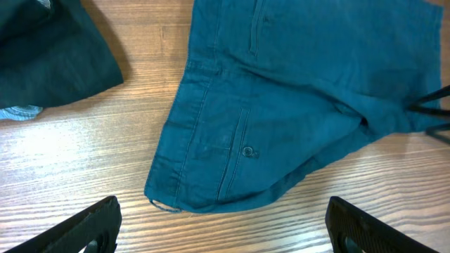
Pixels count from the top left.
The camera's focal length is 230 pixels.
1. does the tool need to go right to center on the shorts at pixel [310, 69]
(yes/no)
yes
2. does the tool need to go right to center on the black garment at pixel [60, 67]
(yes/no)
no
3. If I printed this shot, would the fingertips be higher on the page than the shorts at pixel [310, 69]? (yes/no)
no
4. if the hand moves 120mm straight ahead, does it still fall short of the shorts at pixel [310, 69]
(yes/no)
yes
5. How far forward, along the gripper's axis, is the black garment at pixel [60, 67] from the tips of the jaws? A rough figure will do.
170mm
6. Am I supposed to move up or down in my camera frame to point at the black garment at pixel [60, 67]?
up
